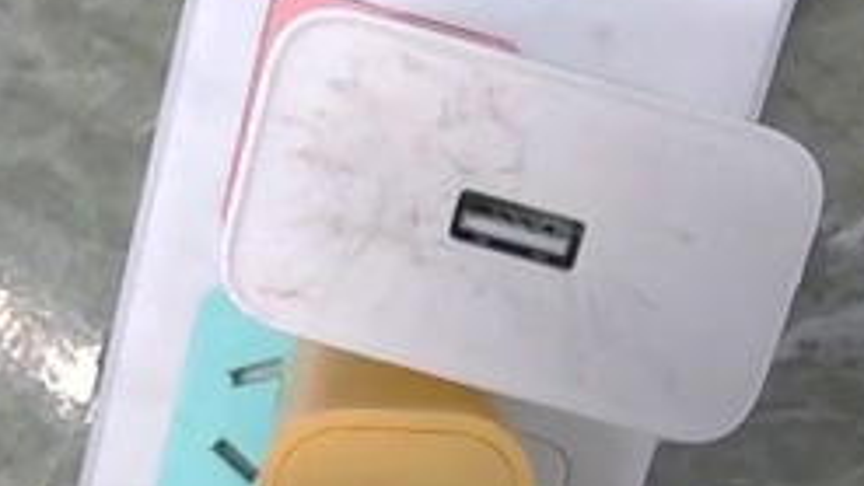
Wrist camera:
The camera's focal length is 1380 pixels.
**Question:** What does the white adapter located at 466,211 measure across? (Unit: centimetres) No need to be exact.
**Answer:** About 3 centimetres.

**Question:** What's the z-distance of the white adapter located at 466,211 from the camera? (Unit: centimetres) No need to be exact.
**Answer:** About 13 centimetres.

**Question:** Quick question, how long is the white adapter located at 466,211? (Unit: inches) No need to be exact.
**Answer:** About 2 inches.

